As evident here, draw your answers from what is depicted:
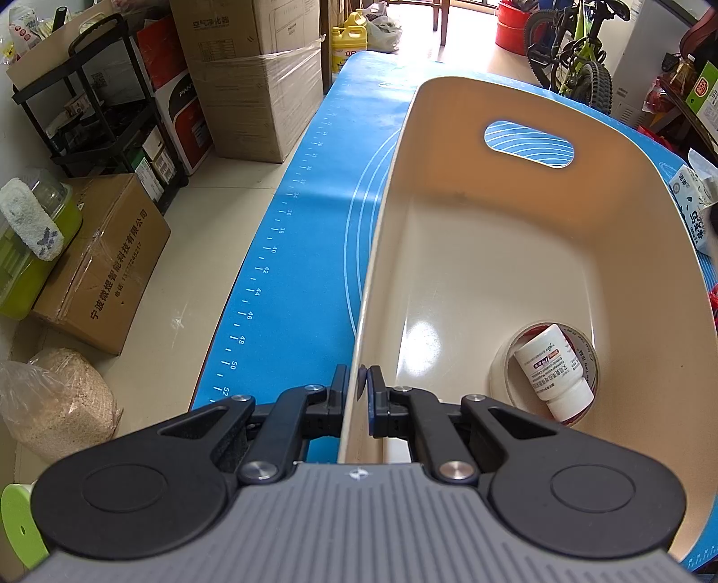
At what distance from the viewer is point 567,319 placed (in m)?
0.23

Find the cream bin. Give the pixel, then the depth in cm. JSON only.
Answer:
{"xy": [530, 251], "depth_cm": 26.0}

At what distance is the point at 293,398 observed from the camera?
0.09 meters

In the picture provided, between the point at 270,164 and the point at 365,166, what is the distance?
746 mm

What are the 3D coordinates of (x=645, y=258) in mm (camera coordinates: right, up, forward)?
(210, 26, 178)

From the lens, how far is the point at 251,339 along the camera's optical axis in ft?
0.75

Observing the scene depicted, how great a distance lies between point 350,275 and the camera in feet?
0.83

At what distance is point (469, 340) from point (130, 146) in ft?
2.95

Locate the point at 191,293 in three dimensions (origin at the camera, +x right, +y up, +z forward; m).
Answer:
(-0.405, -0.003, 0.741)

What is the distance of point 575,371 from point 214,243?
837 millimetres

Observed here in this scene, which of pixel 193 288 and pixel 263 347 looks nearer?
pixel 263 347

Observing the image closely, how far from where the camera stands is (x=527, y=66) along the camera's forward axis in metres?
1.42

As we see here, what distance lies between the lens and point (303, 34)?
2.438 feet

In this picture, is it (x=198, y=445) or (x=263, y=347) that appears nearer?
(x=198, y=445)

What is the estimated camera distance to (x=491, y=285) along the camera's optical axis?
0.807 feet

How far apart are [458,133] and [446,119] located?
0.02 metres

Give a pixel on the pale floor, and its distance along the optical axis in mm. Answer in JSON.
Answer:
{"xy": [189, 287], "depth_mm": 748}

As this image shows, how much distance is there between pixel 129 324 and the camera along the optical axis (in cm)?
68.8

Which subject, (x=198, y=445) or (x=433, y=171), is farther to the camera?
(x=433, y=171)
